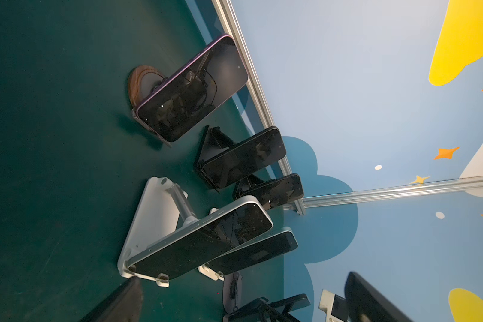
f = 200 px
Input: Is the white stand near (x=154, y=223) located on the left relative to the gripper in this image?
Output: Yes.
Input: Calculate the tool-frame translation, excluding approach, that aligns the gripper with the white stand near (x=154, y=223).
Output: 10.8cm left, then 8.7cm down.
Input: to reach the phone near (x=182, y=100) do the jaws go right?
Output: No.
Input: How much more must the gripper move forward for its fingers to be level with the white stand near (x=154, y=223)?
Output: 12.3cm.
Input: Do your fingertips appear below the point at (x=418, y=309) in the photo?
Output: No.
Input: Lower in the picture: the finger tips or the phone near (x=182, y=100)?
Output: The finger tips.
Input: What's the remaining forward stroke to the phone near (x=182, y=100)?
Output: 19.0cm.
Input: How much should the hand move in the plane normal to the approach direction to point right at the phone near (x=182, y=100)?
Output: 7.6cm left, then 3.6cm up.
